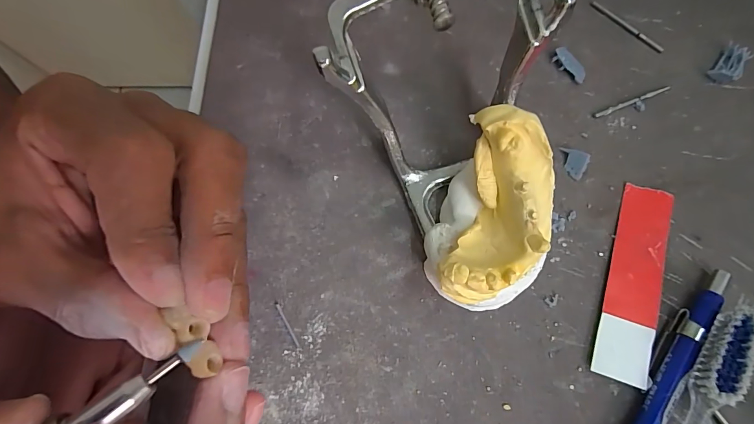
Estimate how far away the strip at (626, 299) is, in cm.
16.0
